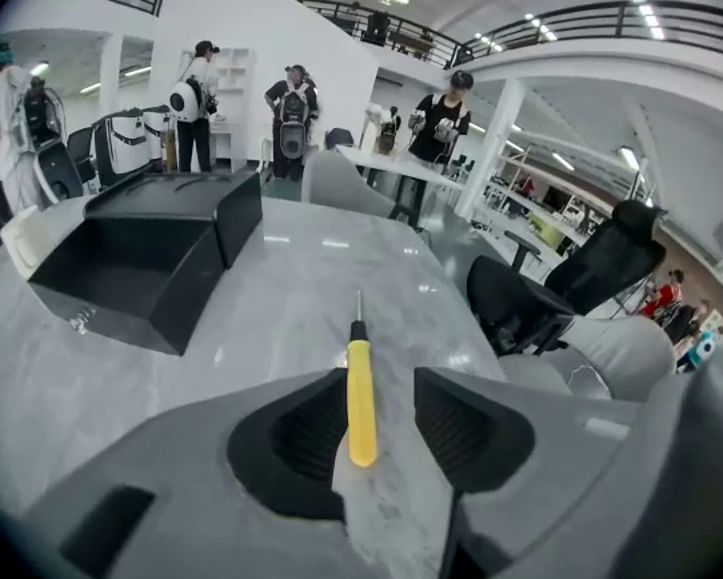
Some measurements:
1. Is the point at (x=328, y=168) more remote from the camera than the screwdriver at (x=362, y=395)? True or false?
True
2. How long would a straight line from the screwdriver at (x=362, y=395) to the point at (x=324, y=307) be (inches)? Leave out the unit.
4.1
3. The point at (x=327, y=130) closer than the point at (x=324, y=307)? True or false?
False
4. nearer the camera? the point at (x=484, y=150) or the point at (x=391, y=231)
point at (x=391, y=231)
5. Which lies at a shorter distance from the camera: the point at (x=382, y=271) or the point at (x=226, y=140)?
point at (x=382, y=271)
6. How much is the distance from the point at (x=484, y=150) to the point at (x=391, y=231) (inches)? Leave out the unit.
129.1
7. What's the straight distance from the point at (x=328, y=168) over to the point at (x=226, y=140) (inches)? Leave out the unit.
132.2
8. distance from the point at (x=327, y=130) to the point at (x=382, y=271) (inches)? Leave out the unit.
137.8
